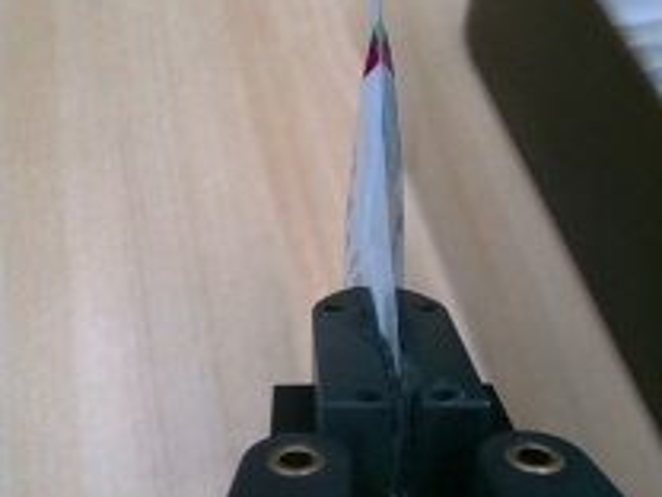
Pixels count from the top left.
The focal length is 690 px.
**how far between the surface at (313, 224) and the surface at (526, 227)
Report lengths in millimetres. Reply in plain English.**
~61 millimeters

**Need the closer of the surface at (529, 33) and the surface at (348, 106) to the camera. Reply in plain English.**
Pretty sure it's the surface at (529, 33).

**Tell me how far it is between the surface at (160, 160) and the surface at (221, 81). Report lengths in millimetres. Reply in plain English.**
Approximately 37 millimeters.

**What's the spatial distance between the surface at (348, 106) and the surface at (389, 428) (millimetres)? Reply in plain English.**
About 162 millimeters apart.

